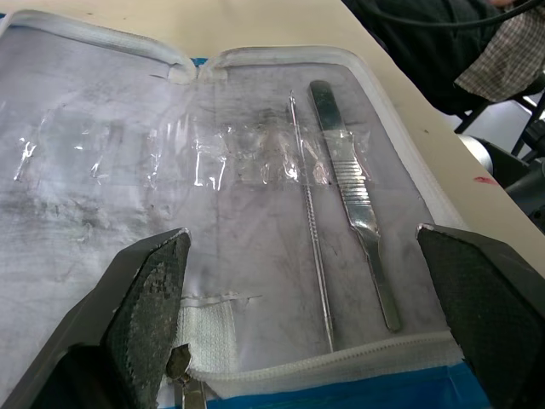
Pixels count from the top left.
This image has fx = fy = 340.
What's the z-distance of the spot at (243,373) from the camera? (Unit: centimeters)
7.7 cm
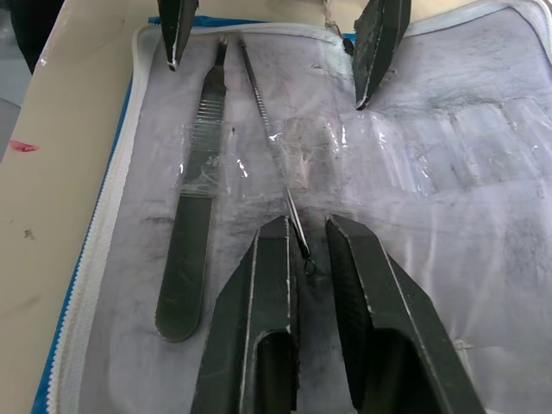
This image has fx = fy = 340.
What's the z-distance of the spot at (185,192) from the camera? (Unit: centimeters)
10.7 cm
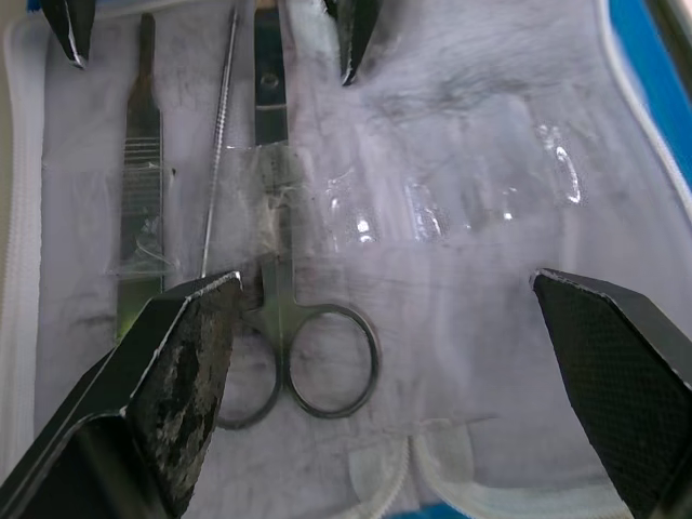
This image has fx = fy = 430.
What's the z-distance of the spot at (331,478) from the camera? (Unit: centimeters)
9.4 cm
